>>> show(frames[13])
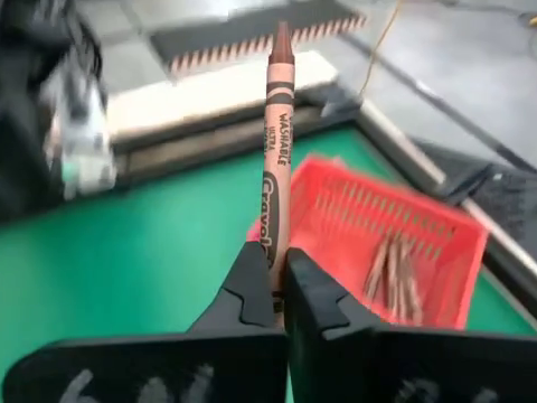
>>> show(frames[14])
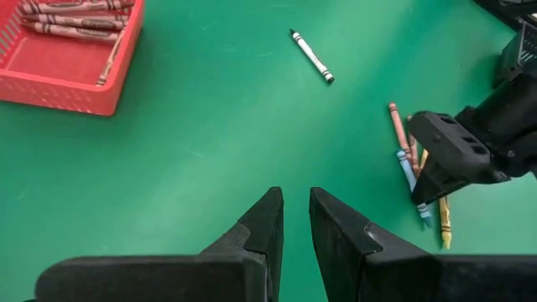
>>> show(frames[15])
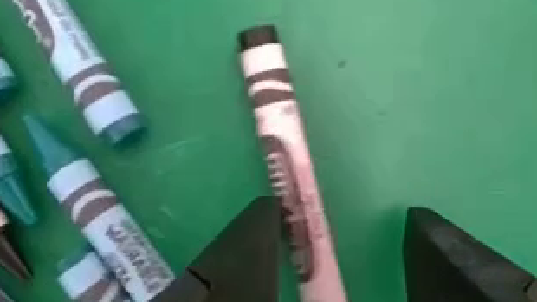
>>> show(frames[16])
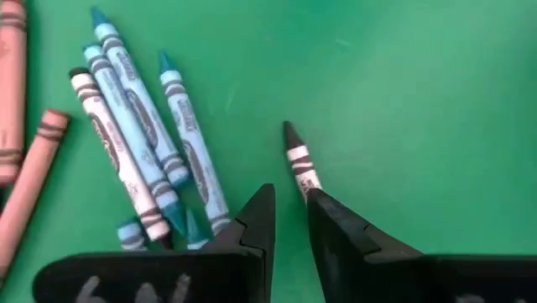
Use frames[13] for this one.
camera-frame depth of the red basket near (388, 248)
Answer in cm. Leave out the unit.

32.2

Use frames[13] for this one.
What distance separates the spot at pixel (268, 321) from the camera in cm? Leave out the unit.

6.5

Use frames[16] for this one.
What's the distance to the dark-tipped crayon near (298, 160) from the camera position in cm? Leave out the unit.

11.8

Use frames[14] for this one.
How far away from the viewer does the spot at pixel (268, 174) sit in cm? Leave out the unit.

25.8

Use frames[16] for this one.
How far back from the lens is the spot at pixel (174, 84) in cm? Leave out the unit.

11.9

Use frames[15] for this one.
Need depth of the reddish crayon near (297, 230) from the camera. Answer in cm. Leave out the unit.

10.9

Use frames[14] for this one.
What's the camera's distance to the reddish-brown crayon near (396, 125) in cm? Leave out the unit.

33.7

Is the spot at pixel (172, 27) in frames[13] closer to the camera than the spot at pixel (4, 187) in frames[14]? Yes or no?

No

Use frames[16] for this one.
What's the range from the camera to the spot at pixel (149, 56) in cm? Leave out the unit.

12.8

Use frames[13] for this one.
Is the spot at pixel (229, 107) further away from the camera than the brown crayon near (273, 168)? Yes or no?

Yes

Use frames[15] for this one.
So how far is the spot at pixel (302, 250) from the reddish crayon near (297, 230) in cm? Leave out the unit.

0.4

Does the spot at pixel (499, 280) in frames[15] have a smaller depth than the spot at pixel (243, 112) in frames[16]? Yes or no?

Yes

